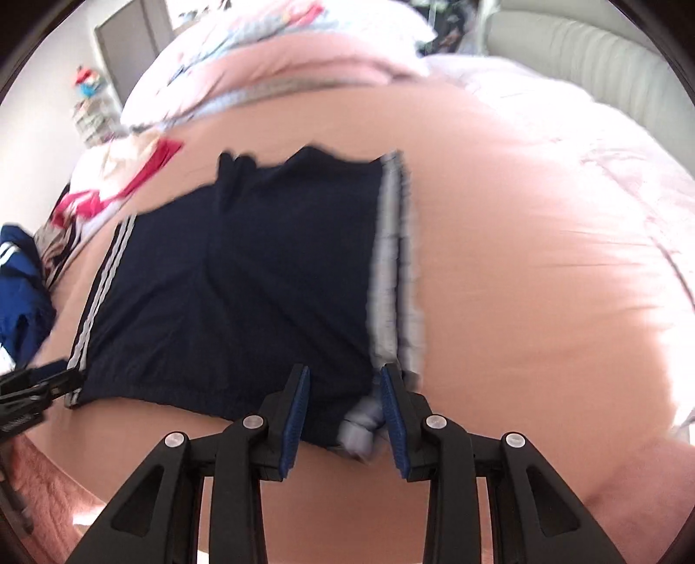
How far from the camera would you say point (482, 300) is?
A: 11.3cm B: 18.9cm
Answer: B
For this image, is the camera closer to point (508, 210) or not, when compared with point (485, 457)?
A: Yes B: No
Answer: B
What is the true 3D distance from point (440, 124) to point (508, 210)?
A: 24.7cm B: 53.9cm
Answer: A
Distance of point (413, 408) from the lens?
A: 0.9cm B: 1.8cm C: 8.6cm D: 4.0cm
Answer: C
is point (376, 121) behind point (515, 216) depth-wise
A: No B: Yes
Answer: B
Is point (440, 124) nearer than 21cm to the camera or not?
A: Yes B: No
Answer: B
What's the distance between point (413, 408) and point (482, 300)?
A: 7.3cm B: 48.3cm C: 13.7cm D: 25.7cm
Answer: C
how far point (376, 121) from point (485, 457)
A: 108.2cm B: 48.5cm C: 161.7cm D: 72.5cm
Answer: B
